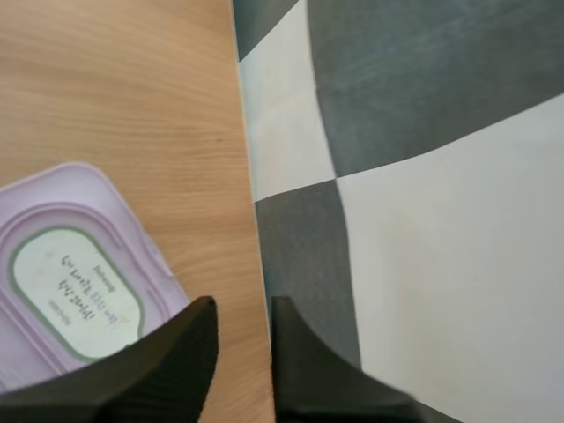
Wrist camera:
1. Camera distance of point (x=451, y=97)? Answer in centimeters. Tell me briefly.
Point (x=451, y=97) lies at roughly 20.3 cm from the camera.
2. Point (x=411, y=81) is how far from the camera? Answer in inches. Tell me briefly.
The range from the camera to point (x=411, y=81) is 8.7 in.
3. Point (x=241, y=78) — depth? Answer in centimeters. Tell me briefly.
Measured from the camera, point (x=241, y=78) is 34.7 cm away.
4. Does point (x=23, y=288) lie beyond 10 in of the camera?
Nope.
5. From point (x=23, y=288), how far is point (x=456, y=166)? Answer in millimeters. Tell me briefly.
From point (x=23, y=288) to point (x=456, y=166) it is 255 mm.
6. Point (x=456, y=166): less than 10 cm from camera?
Nope.
